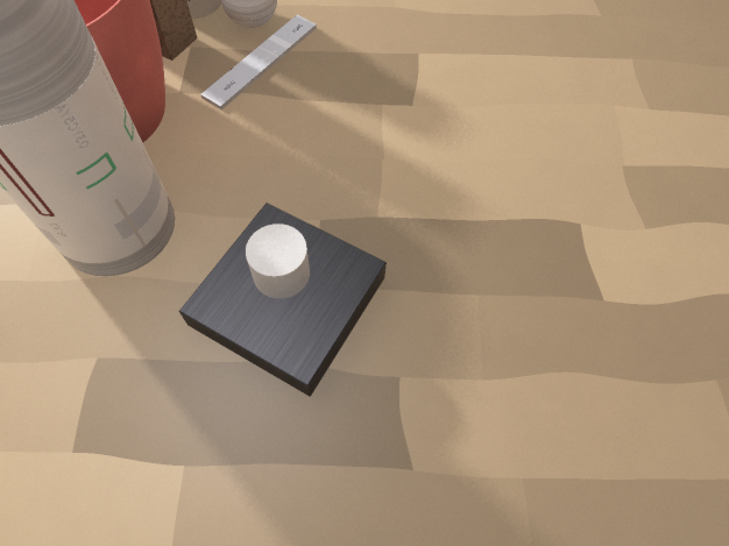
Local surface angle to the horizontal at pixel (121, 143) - 90 degrees
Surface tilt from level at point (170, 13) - 90 degrees
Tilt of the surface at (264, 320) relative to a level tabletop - 0 degrees
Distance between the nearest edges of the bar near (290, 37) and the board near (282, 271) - 9.6 cm
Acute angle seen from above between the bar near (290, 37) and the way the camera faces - 33 degrees
